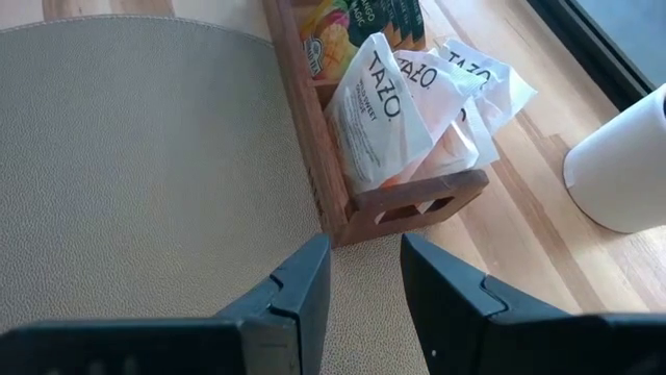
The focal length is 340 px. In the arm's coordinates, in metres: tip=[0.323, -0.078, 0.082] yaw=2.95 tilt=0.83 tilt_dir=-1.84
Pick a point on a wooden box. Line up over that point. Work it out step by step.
Wooden box: pixel (350, 211)
Going straight down, the gripper lands at: (343, 294)
Error right in the image ≈ -0.002 m
Error up in the image ≈ 0.030 m
Image right, in the arm's axes = (cos(yaw), sin(yaw)) = (cos(2.95), sin(2.95)) = (-0.982, 0.190)
Image up, in the arm's axes = (-sin(yaw), cos(yaw)) = (-0.190, -0.982)
Move = error right * image right + error up * image up = -0.002 * (-0.982, 0.190) + 0.030 * (-0.190, -0.982) = (-0.004, -0.030) m
Target = tip + move = (0.323, -0.078) + (-0.004, -0.030) = (0.319, -0.108) m
Length of the move = sqrt((-0.004)^2 + (-0.030)^2) = 0.030 m
Lined up to begin with (within 0.02 m)? 0.030 >= 0.02, so no
